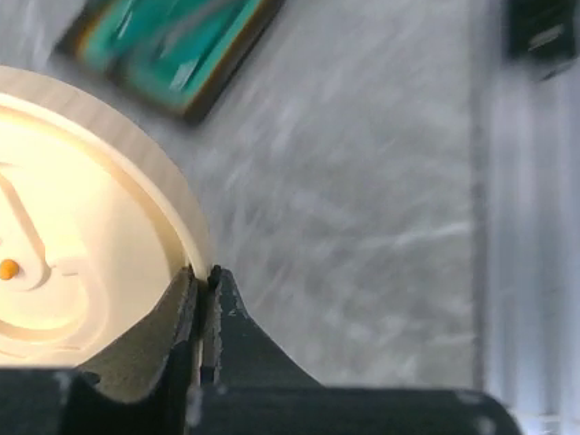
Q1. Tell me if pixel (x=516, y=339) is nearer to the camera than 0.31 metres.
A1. no

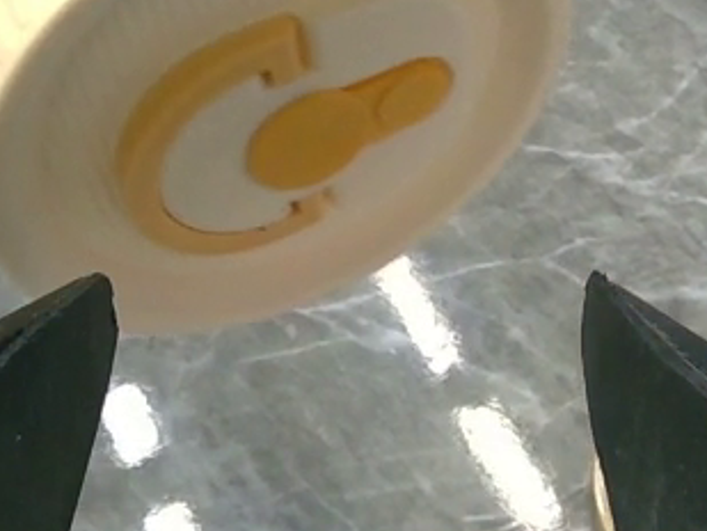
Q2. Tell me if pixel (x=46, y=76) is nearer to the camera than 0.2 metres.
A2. yes

